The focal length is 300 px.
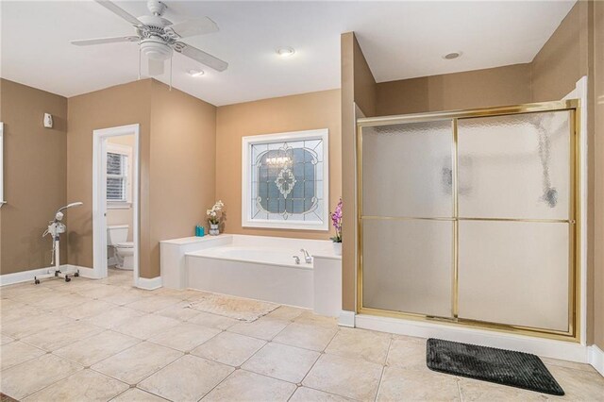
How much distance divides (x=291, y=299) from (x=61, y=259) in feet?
12.2

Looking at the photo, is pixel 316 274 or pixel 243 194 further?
pixel 243 194

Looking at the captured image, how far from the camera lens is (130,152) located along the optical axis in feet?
18.7

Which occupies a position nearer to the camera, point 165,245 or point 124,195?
point 165,245

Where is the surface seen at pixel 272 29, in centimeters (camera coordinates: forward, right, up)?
(269, -27, 154)

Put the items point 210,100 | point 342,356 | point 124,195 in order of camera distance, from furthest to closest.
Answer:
point 124,195, point 210,100, point 342,356

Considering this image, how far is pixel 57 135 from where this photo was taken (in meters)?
4.44

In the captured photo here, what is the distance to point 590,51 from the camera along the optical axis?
2.09 metres

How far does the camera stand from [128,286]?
153 inches

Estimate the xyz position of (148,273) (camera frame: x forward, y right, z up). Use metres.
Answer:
(3.76, -1.93, -0.91)

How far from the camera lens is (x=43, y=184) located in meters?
4.28

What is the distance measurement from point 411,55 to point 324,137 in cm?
144

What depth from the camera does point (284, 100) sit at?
438cm

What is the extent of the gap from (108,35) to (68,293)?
2.93 meters

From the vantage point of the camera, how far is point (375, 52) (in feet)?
10.2

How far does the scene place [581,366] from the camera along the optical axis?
205 cm

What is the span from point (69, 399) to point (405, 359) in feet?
6.93

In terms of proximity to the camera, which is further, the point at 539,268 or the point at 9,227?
the point at 9,227

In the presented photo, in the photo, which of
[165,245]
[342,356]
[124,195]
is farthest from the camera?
[124,195]

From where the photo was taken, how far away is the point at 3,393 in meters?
1.74

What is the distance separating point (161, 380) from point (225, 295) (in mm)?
1685

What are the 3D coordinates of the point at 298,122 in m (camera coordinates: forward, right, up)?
(4.27, -0.05, 1.13)

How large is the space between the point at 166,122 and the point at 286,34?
2.11 metres
